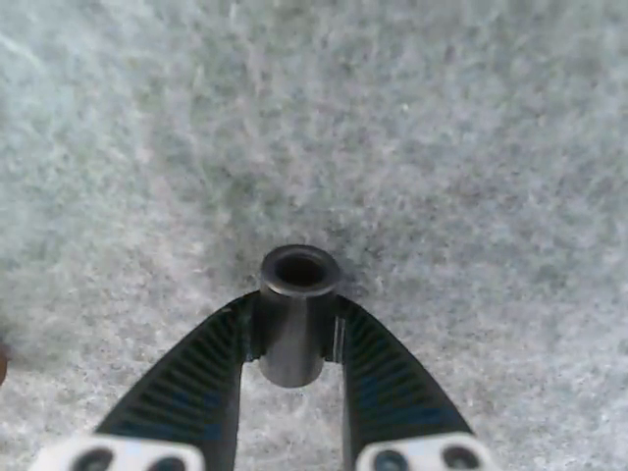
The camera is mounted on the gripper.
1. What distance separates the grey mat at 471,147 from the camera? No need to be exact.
approx. 10 centimeters
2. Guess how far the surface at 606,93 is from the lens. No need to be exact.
approx. 10 centimeters
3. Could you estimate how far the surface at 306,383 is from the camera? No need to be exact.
approx. 12 centimeters
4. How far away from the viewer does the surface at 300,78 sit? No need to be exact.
approx. 10 centimeters
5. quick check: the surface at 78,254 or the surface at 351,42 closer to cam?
the surface at 351,42
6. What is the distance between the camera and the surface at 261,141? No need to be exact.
approx. 11 centimeters
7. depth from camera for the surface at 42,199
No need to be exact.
approx. 12 centimeters
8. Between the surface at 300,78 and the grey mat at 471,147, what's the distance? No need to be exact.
approx. 4 centimeters
